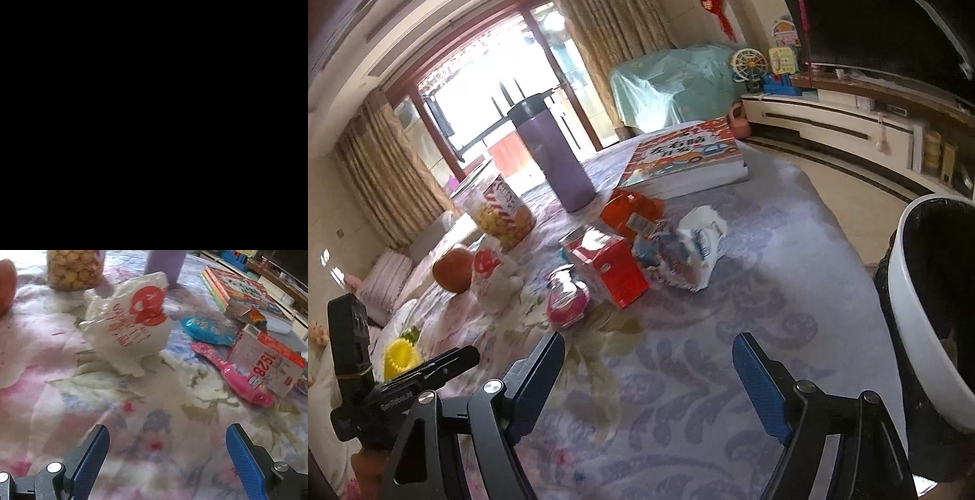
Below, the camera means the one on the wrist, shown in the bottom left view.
Depth check: which is nearer the camera, the point at column 102, row 488 or the flowered tablecloth at column 2, row 379?
=> point at column 102, row 488
Please verify whether the lens is less than 0.12 m from the point at column 78, row 387.
=> No
Does the point at column 214, row 254 lie farther from the camera than the point at column 7, row 317?
=> Yes
Identify whichever of the point at column 142, row 363 and the point at column 153, row 282 lies farther from the camera.
=> point at column 142, row 363
The point at column 167, row 494 is how far from the camera in m? Roughly is fine.
=> 0.11
What's the as-the-crow-flies distance from the flowered tablecloth at column 2, row 379 to the point at column 78, row 387 in m? Roughly is fine.
=> 0.07
